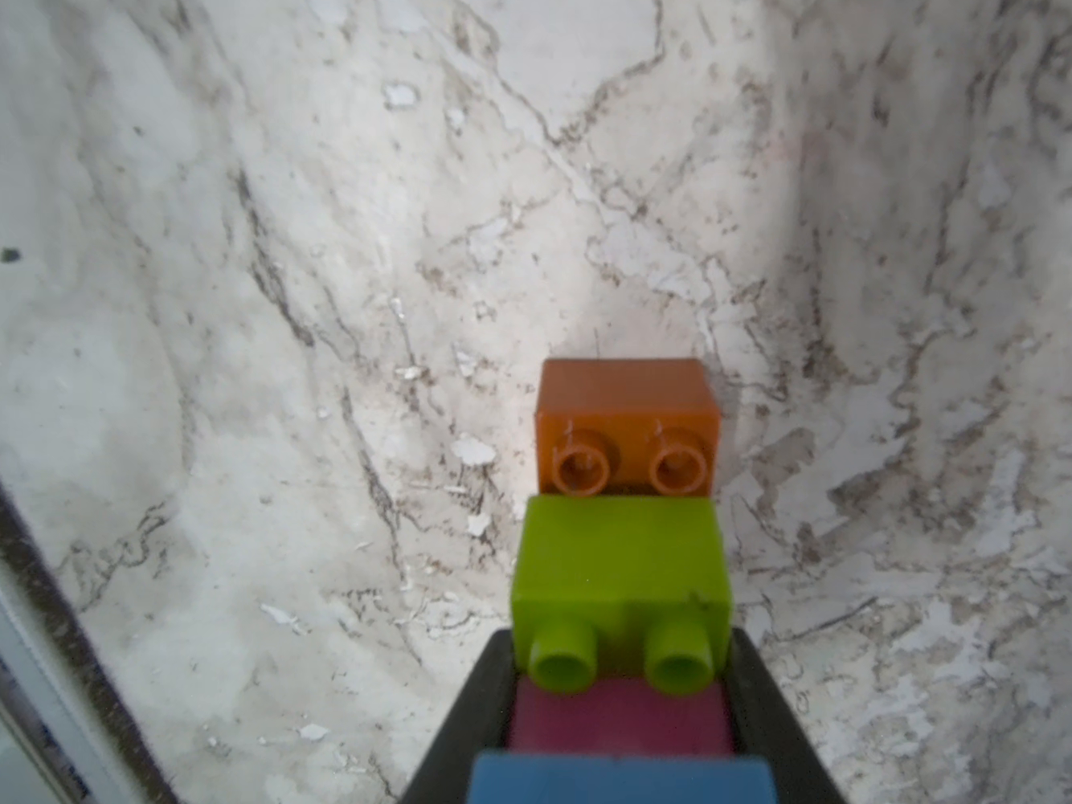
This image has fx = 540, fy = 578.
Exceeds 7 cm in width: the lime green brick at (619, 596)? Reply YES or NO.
NO.
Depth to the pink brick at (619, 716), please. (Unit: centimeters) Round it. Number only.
7
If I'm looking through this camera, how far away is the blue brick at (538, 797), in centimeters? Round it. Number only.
6
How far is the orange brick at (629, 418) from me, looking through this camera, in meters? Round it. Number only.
0.09
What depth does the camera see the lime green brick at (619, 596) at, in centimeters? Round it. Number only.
7
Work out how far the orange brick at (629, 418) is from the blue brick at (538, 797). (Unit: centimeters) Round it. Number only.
5
